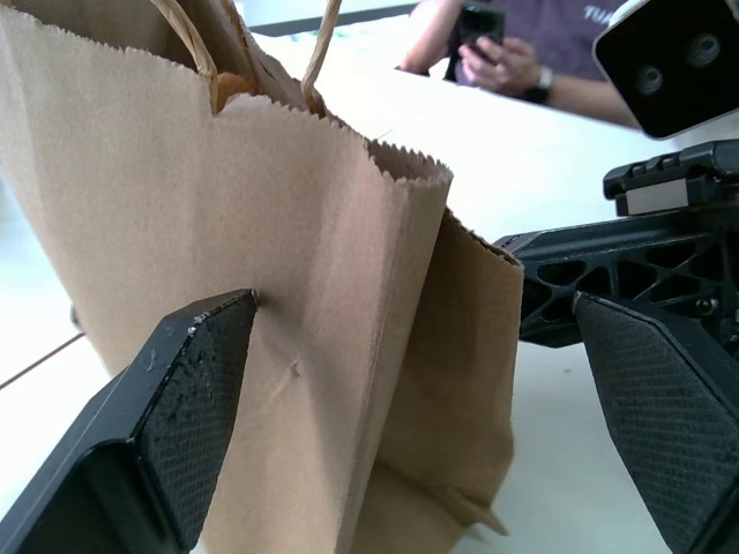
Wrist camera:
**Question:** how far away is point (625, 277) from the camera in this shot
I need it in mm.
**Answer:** about 114 millimeters

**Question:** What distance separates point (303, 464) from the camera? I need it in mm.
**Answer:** about 106 millimeters

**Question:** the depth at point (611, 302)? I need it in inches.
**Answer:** about 3.4 inches

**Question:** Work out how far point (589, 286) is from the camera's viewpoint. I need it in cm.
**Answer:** about 11.0 centimeters

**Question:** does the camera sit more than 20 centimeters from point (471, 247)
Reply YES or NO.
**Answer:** NO

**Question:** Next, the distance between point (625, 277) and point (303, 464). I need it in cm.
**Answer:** about 9.2 centimeters

